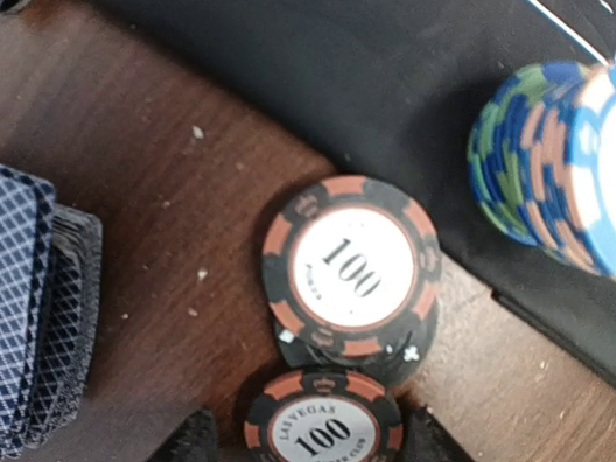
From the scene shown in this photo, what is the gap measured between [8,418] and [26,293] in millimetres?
32

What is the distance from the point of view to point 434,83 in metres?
0.086

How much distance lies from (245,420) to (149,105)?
0.270 feet

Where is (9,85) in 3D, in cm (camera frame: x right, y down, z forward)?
(-9.1, -4.4, 9.1)

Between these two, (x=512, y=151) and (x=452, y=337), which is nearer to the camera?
(x=512, y=151)

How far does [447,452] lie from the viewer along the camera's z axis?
0.226ft

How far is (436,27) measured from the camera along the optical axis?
8.6 centimetres

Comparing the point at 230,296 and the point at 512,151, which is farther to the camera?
the point at 230,296

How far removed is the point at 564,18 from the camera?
0.086 meters

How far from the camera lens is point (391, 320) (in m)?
0.083

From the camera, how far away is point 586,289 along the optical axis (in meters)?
0.086

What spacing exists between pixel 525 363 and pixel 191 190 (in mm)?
99

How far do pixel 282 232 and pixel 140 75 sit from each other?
2.22 inches

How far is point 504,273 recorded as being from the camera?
0.088 m

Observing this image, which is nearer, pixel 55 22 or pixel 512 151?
pixel 512 151

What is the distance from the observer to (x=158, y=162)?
0.091m

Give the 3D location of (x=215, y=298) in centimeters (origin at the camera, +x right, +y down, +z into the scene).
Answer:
(-2.3, 1.6, 9.3)

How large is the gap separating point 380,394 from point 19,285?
0.084 m

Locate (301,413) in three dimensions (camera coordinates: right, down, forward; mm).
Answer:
(-2, 43, 86)

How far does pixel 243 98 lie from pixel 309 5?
0.028 m

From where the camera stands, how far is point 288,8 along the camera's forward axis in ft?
0.270
